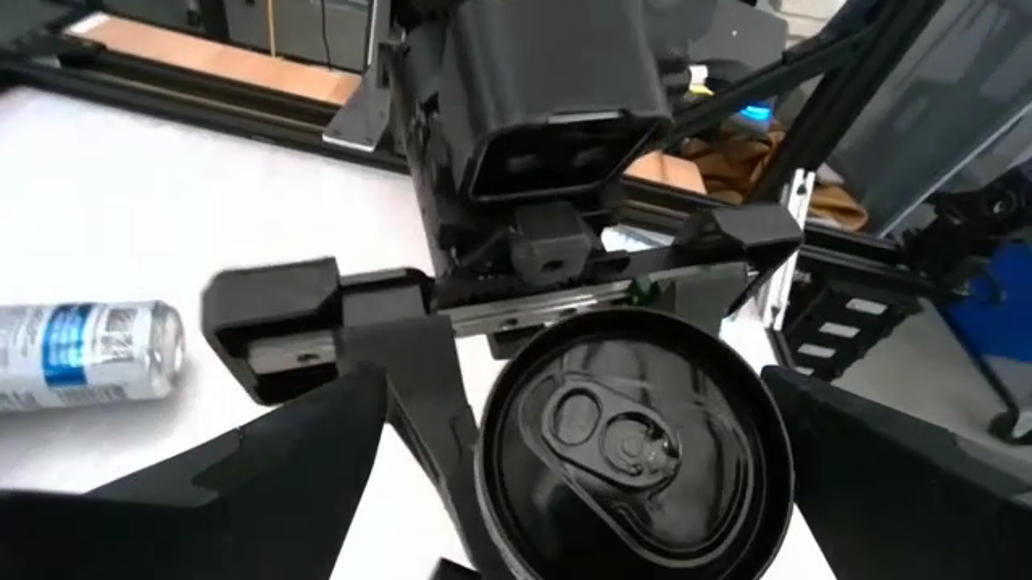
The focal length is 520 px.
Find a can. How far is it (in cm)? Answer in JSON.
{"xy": [87, 353], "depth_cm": 26.7}
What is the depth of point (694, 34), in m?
0.802
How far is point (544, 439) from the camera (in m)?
0.094
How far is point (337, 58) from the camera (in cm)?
236.8
